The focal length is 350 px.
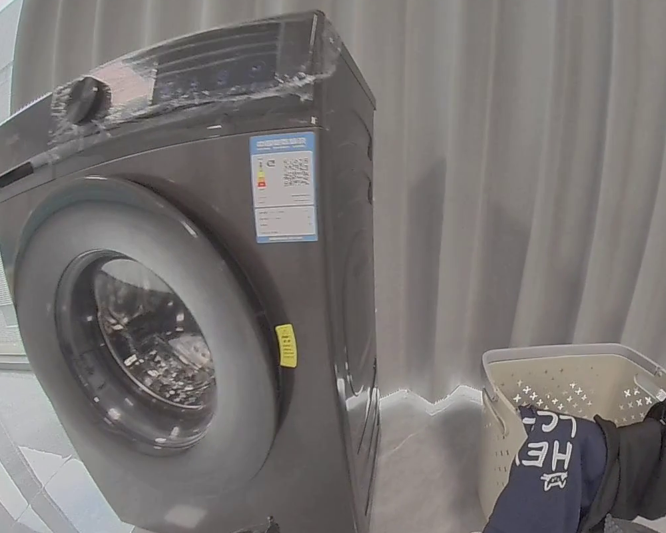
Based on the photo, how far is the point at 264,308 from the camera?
41.0 cm

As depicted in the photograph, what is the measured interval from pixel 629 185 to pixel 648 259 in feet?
0.74

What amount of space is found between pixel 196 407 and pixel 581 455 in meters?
0.58

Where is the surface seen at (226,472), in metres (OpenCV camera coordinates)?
(-0.166, 0.277, 0.441)

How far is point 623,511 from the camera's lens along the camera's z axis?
315mm

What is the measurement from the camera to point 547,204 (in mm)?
777

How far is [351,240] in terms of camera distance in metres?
0.50

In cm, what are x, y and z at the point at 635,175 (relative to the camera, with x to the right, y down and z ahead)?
(80.7, -31.2, 74.5)

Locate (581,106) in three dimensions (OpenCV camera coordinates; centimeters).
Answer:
(60.9, -46.4, 74.9)

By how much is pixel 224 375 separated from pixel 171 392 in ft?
0.77

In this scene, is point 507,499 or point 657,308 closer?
point 507,499

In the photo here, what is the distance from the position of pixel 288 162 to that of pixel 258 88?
0.262 feet

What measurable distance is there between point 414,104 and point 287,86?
631mm

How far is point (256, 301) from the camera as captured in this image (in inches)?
15.72

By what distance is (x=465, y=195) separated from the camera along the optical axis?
0.86 metres

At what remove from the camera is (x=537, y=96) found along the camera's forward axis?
29.16 inches

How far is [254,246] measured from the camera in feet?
1.29

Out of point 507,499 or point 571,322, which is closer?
point 507,499

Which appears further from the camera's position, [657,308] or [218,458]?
[657,308]

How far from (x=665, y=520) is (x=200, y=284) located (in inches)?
39.82

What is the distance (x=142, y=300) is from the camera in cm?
51.6
